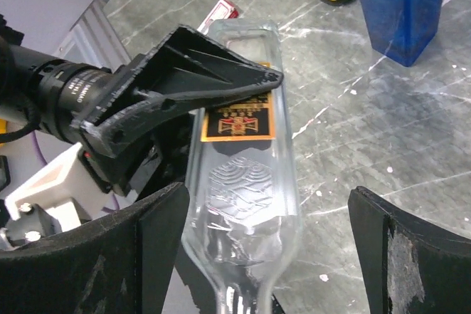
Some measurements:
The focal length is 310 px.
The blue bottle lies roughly 21.7 cm from the fingertips.
